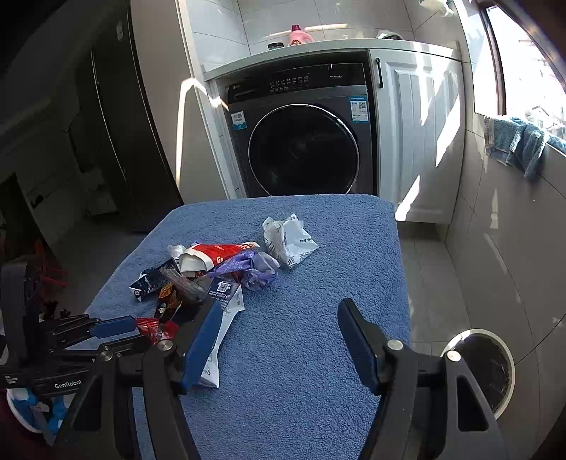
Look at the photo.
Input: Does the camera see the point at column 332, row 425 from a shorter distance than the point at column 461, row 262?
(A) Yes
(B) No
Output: (A)
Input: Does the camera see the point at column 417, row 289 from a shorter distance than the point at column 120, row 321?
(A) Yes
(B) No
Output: (B)
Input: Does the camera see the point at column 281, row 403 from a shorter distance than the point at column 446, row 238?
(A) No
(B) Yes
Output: (B)
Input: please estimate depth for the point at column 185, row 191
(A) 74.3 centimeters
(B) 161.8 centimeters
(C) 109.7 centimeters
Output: (C)
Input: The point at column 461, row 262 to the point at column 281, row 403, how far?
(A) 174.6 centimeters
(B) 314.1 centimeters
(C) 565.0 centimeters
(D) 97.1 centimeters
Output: (D)
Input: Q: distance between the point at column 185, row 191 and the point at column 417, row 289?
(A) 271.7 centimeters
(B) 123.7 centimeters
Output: (B)
